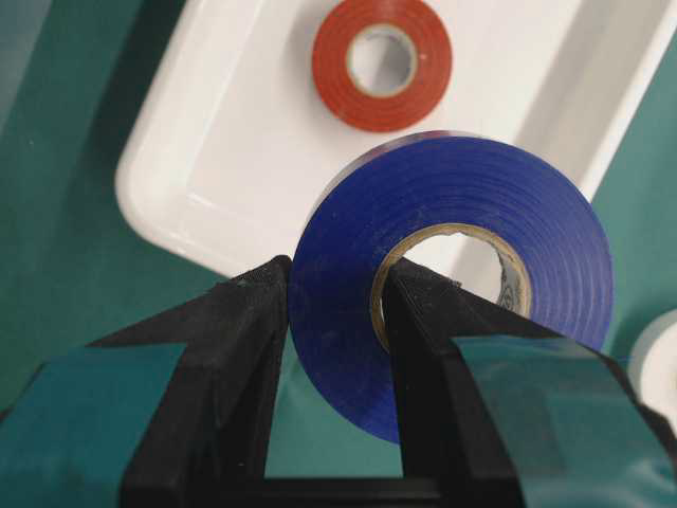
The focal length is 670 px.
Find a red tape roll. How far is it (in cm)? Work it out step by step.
Position in the image: (374, 113)
Edge pixels: (312, 66), (451, 66)
Apparent size = 451 − 312 = 139 px
Real size ≈ 7.2 cm
Distance = focal length × real size ÷ apparent size = 670 × 7.2 ÷ 139 = 34.7 cm
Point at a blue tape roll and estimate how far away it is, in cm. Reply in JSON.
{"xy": [417, 182], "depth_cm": 14.5}
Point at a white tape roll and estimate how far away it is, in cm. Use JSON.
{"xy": [652, 370], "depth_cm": 36.8}
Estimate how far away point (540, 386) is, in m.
0.09
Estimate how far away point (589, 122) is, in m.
0.35
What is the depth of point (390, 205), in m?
0.15
